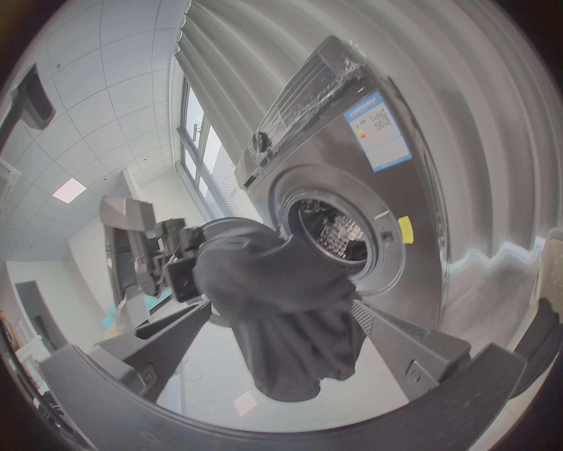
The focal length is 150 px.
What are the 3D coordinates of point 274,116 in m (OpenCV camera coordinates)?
(-0.017, -0.253, 0.308)

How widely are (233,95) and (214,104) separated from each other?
308mm

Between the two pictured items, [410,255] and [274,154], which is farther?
[274,154]

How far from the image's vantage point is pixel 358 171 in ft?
0.811

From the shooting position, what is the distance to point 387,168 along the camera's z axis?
0.205 m

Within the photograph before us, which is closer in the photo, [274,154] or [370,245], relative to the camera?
[370,245]

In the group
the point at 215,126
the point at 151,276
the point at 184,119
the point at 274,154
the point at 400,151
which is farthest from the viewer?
the point at 184,119

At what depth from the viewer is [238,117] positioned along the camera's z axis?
94.3 cm

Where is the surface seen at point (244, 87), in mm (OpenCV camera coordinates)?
(-236, -884, 759)

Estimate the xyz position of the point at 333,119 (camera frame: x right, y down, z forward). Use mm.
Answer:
(89, -181, 222)

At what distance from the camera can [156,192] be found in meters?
3.146

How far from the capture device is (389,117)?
0.160 meters

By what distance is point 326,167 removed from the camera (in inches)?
11.59

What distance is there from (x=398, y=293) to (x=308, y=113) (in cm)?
45.9

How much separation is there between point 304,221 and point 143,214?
511mm

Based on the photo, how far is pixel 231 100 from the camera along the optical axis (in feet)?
2.925

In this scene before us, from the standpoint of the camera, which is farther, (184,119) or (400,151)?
(184,119)

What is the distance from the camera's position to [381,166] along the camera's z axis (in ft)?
0.687

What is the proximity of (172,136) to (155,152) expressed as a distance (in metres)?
0.547

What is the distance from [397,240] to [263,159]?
0.387 meters

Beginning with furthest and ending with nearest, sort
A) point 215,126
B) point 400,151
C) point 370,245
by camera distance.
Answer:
point 215,126 > point 370,245 > point 400,151

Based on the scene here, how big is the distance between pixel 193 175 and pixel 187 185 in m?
0.305

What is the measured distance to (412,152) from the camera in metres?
0.164
